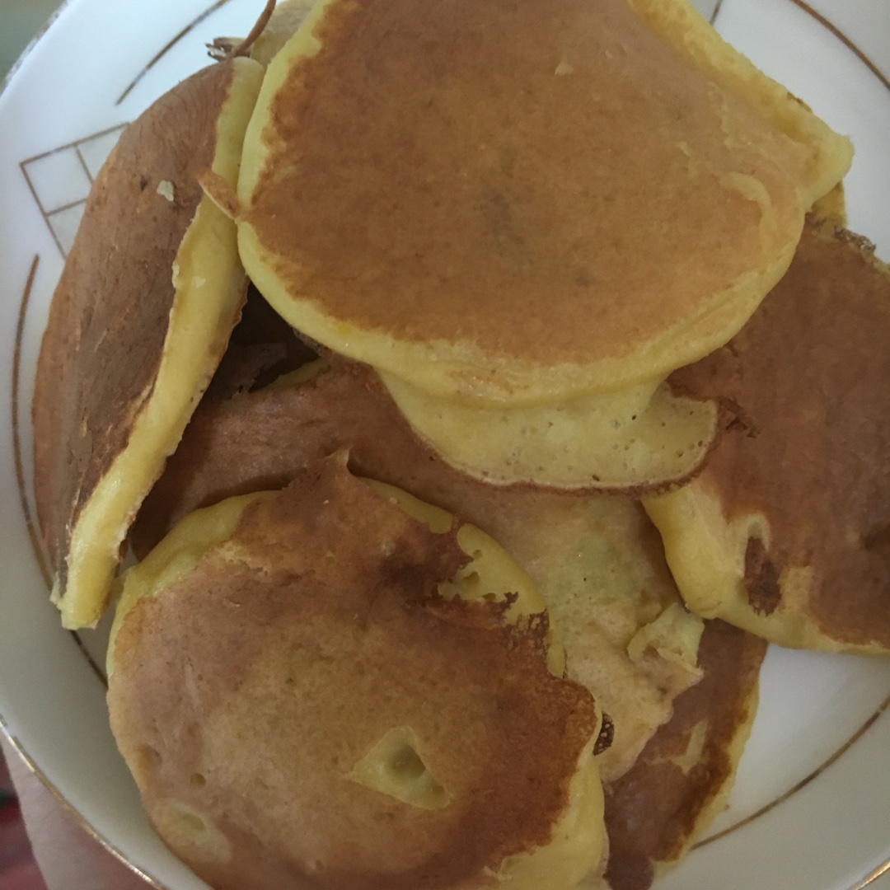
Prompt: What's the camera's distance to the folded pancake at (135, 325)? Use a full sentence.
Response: The folded pancake at (135, 325) has a depth from the camera of 0.225 m.

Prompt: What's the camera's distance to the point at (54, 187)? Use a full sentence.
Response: The point at (54, 187) has a depth from the camera of 0.270 m.

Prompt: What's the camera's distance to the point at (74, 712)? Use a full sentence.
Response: The point at (74, 712) has a depth from the camera of 0.261 m.

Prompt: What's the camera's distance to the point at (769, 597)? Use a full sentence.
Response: The point at (769, 597) has a depth from the camera of 0.235 m.

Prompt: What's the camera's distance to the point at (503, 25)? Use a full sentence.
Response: The point at (503, 25) has a depth from the camera of 0.210 m.

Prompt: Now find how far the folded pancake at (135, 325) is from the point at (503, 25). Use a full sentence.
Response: The direct distance between the point at (503, 25) and the folded pancake at (135, 325) works out to 0.087 m.

